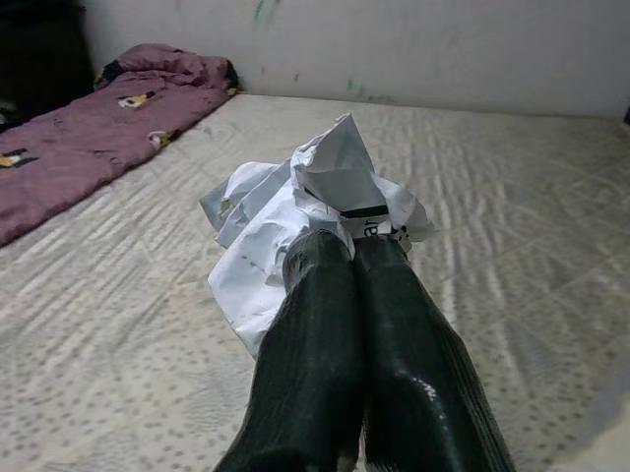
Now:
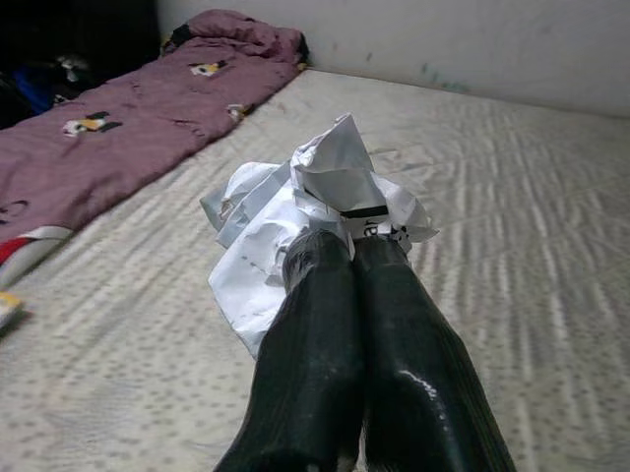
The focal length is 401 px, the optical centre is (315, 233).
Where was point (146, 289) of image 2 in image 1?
[36, 316]
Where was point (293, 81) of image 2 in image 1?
[223, 105]
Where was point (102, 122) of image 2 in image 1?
[18, 158]
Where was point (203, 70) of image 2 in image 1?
[131, 102]
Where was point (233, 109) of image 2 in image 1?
[155, 136]
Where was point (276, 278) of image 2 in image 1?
moved
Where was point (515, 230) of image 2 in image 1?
hidden
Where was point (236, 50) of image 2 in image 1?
[167, 81]
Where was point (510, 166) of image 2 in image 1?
[424, 167]
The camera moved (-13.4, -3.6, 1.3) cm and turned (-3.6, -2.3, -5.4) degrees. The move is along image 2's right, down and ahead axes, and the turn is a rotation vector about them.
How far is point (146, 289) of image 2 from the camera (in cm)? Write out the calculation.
Same point in image 1: (36, 316)
Lens distortion: small
With the camera's turn undone = (36, 316) rotated by (3.6, 2.3, 5.4) degrees = (56, 263)
Disparity in x = 56 - 146 = -90 px
Pixels from centre = 56 - 315 = -259 px
Depth = (focal length * move right - pixels from centre * move ahead) / disparity = (401 * (-13.4) - (-259) * 1.3) / (-90) = (-5373.4 - (-336.7)) / (-90) = -5036.7 / (-90) = 56.0 cm
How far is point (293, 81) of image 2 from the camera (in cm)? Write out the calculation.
Same point in image 1: (223, 105)
Lens distortion: small
With the camera's turn undone = (223, 105) rotated by (3.6, 2.3, 5.4) degrees = (252, 70)
Disparity in x = 252 - 293 = -41 px
Pixels from centre = 252 - 315 = -63 px
Depth = (focal length * move right - pixels from centre * move ahead) / disparity = (401 * (-13.4) - (-63) * 1.3) / (-41) = (-5373.4 - (-81.9)) / (-41) = -5291.5 / (-41) = 129.1 cm
